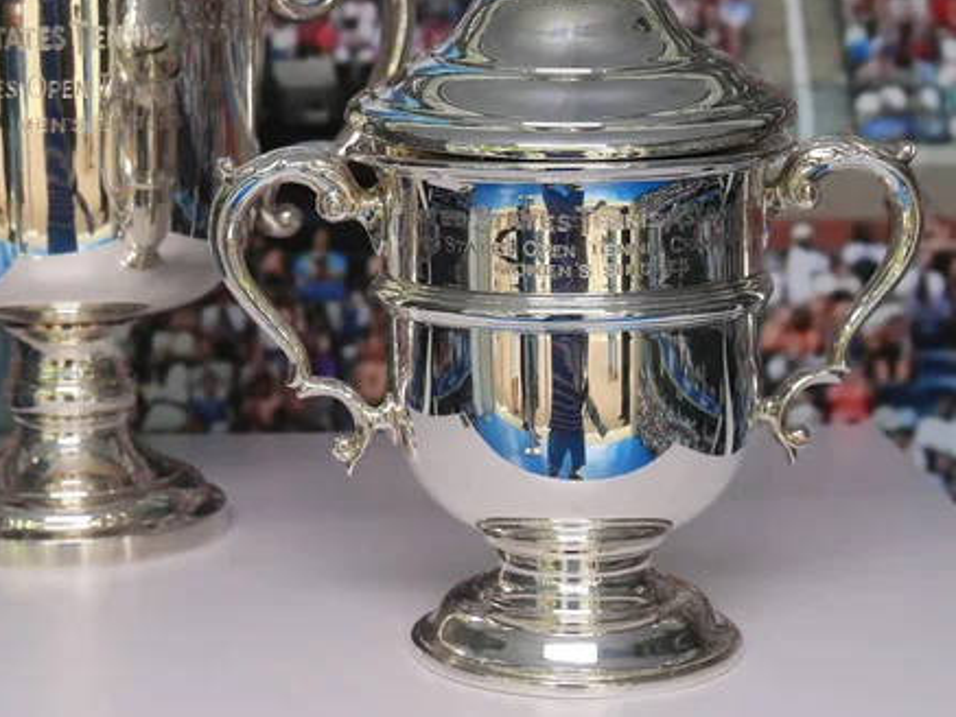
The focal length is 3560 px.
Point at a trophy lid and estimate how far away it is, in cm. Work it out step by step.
Location: (567, 60)
Opposite edges: (353, 103), (773, 86)
Apparent size = sqrt((773 - 353)**2 + (103 - 86)**2) = 420 px
Physical size ~ 19.5 cm
Depth = focal length * physical size / apparent size = 3560 * 19.5 / 420 = 165.3 cm
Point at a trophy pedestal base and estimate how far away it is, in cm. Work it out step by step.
Location: (576, 617)
Opposite edges: (418, 621), (733, 626)
Apparent size = sqrt((733 - 418)**2 + (626 - 621)**2) = 315 px
Physical size ~ 14.9 cm
Depth = focal length * physical size / apparent size = 3560 * 14.9 / 315 = 168.4 cm
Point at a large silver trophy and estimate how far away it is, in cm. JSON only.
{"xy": [53, 119], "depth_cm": 182.9}
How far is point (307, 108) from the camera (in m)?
2.119
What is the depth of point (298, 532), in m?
1.899
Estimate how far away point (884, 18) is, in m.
2.104
